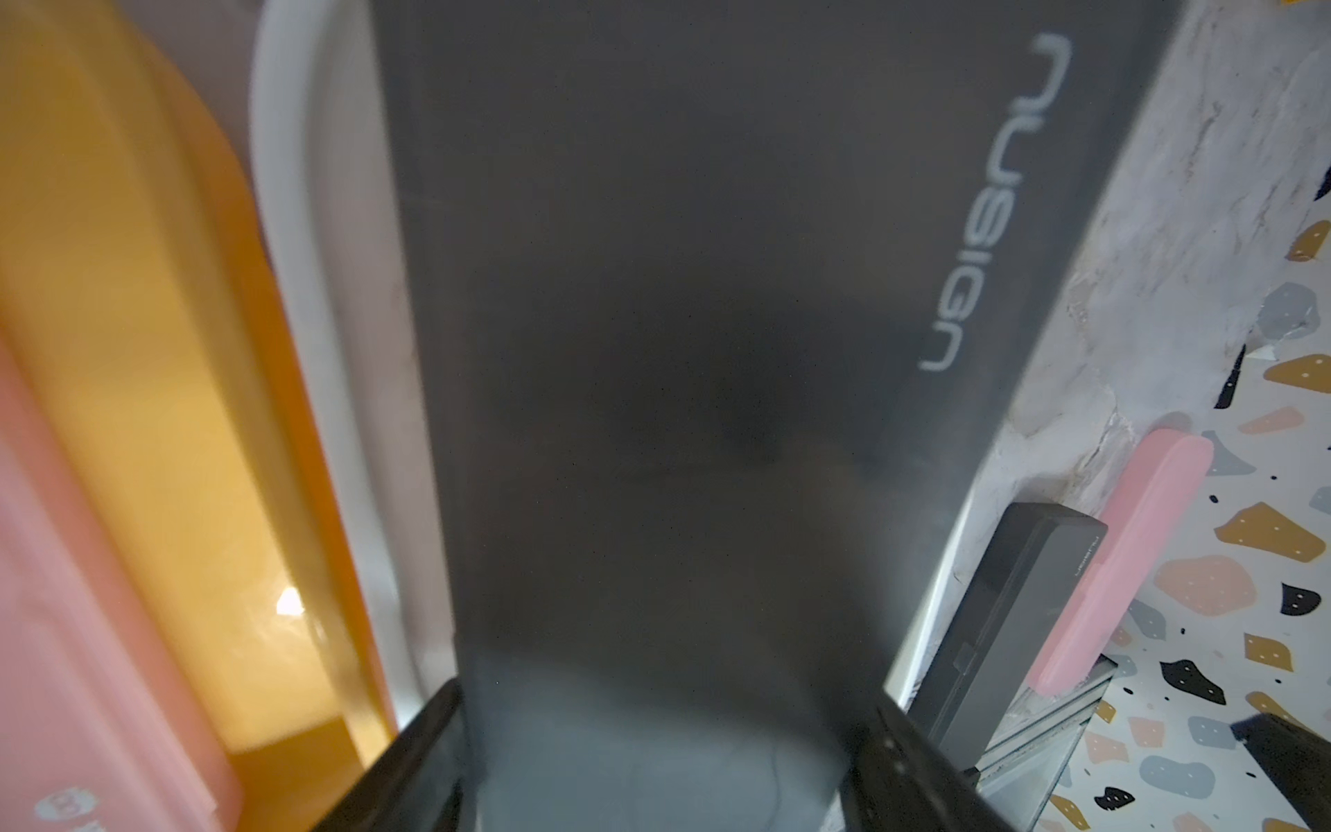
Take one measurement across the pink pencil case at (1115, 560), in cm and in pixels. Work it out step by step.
True span ~ 21.3 cm
Edges: (1042, 695), (1186, 434)
Span in pixels = sqrt((1186 - 1042)**2 + (695 - 434)**2) = 298 px
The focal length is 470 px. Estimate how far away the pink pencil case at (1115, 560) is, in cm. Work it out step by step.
Distance from the camera = focal length * true span / span in pixels = 470 * 21.3 / 298 = 33.6 cm
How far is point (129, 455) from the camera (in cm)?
10.9
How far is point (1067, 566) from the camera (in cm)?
28.8
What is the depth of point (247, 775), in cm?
15.0
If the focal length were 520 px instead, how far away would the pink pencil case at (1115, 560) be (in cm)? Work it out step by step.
Distance from the camera = focal length * true span / span in pixels = 520 * 21.3 / 298 = 37.2 cm
